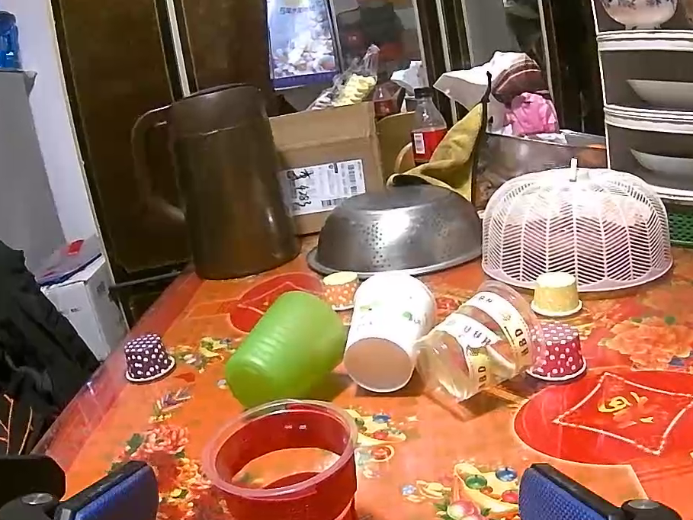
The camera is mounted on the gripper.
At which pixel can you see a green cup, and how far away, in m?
(287, 346), 0.394 meters

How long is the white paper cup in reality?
roughly 0.095 meters

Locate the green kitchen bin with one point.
not in frame

